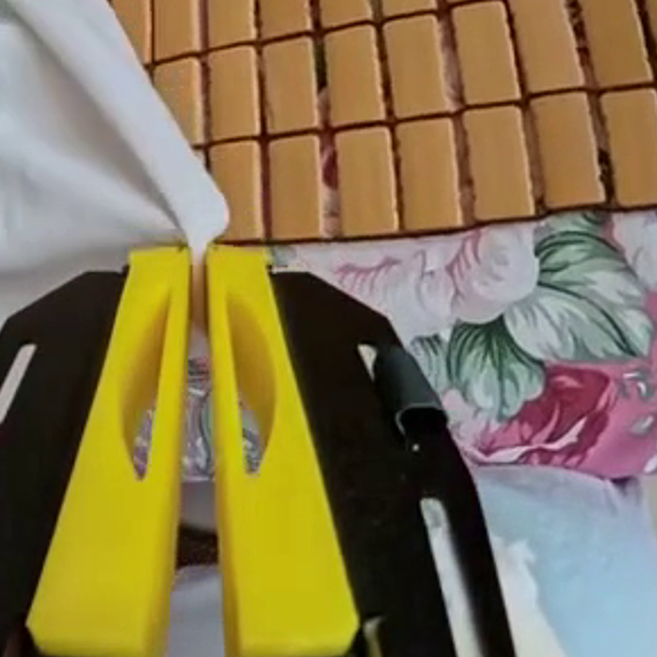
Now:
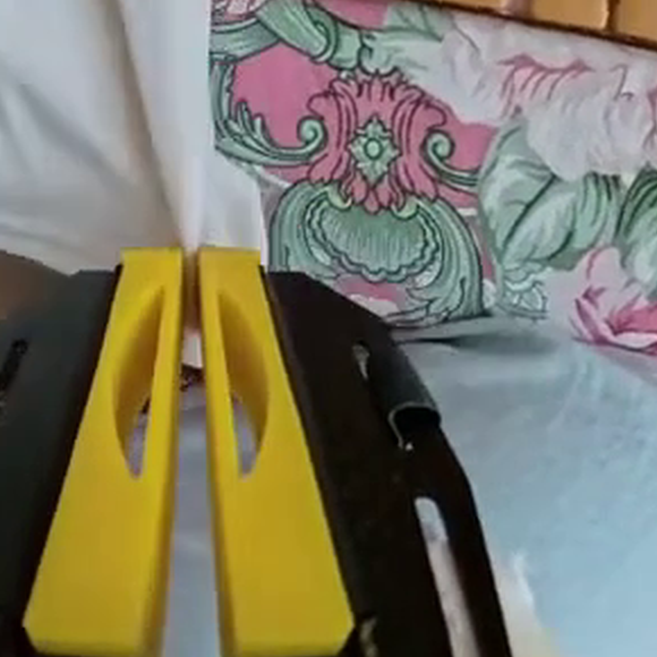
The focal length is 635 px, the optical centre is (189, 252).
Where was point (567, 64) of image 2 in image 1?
[379, 262]
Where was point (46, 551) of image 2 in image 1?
on the gripper
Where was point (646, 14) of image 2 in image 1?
[427, 209]
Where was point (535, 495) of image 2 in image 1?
hidden
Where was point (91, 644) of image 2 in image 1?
on the gripper
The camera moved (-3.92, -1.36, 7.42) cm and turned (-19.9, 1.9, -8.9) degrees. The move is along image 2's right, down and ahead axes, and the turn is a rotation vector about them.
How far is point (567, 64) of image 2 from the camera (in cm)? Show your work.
Same point in image 1: (379, 262)
Lens distortion: too large to triangulate
Depth ≈ 16.4 cm
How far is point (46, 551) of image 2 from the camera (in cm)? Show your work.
Same point in image 1: it moves with the camera, so can't triangulate
Depth ≈ 6.6 cm
